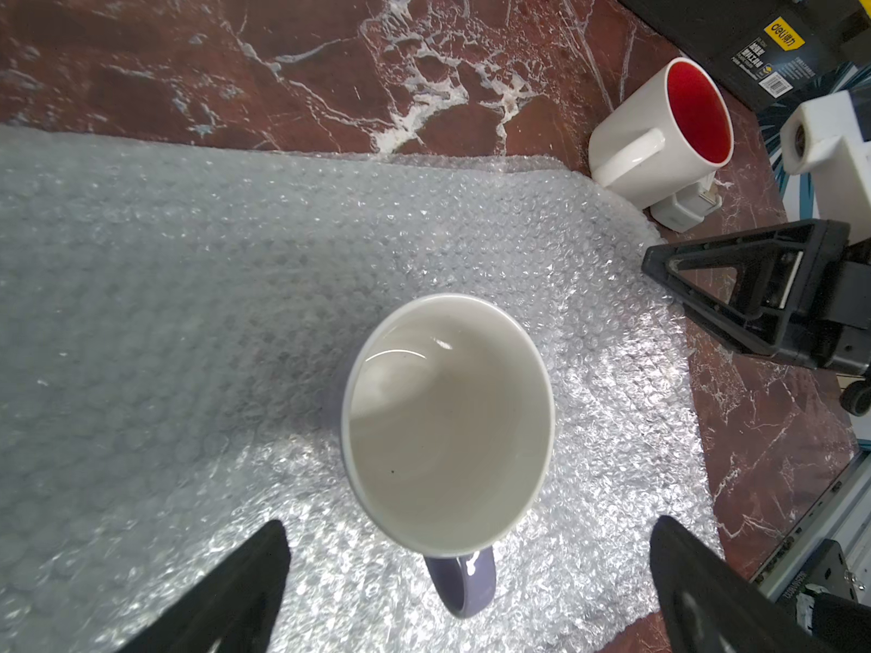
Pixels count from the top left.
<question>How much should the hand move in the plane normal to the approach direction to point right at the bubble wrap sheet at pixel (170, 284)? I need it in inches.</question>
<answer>5.5 inches to the left and 1.0 inches up</answer>
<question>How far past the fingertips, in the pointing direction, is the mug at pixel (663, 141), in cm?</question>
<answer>23.0 centimetres</answer>
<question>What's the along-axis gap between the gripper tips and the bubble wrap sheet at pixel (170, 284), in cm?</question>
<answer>10.0 centimetres</answer>
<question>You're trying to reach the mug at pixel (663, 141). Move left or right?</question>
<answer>right</answer>
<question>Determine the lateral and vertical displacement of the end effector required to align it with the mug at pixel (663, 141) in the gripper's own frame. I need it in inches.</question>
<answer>5.6 inches to the right and 3.1 inches up</answer>
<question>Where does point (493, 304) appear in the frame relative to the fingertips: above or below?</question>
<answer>above</answer>
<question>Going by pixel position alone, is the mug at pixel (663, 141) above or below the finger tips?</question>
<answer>above</answer>
